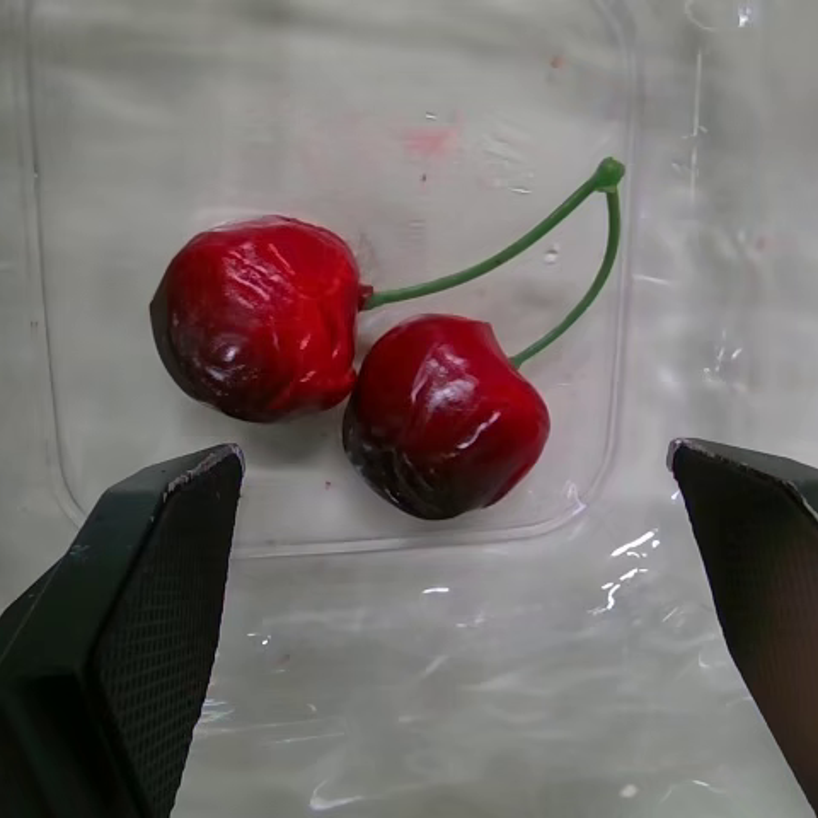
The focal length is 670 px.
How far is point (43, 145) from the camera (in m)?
0.107
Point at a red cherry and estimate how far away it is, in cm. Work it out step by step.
Pixel: (445, 426)
Edge pixels: (381, 339), (496, 500)
Size in the image = √((496 - 381)² + (500 - 339)²) = 198 px
Real size ≈ 3.3 cm
Distance = focal length · real size / size in the image = 670 · 3.3 / 198 = 11.2 cm
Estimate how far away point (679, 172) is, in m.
0.131
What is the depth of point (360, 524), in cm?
12.7
